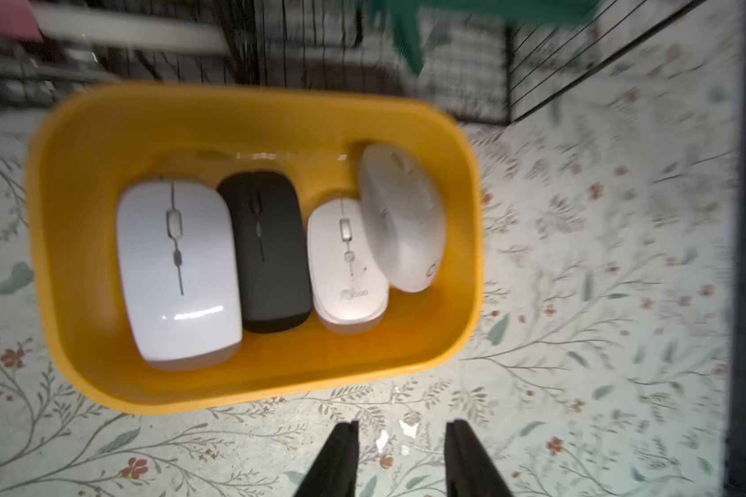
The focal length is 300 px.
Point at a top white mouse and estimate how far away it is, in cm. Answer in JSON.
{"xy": [173, 221], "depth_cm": 17.3}
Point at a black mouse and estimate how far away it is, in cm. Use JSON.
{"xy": [259, 195], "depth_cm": 20.8}
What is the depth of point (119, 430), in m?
0.213
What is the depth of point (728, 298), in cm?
36.3
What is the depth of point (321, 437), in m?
0.246
